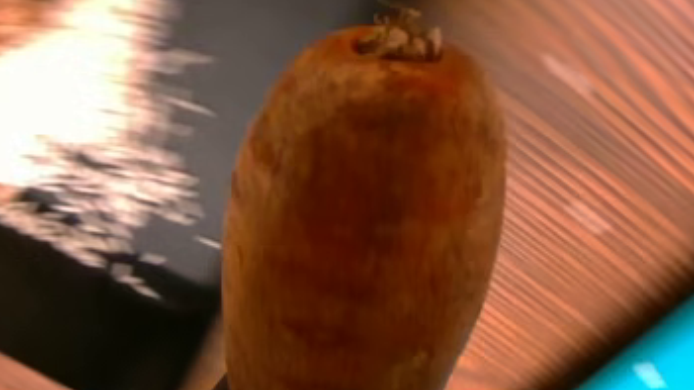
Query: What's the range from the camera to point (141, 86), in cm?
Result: 18.6
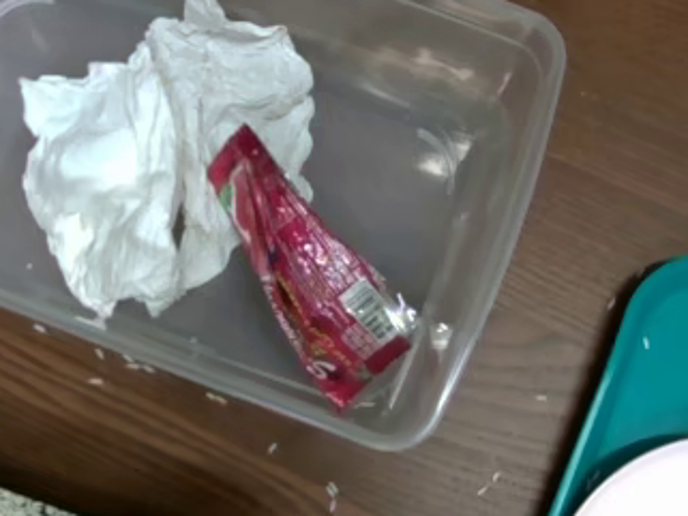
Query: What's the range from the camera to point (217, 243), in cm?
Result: 34.8
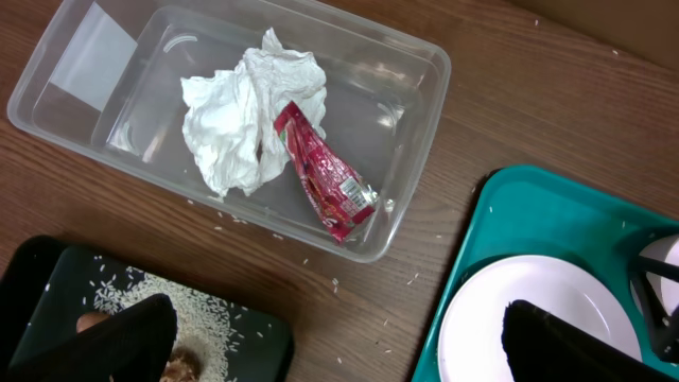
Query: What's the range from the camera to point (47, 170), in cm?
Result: 36.8
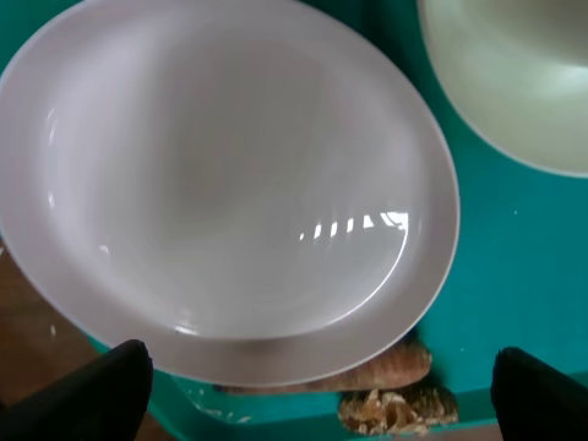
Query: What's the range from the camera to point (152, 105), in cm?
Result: 15.1
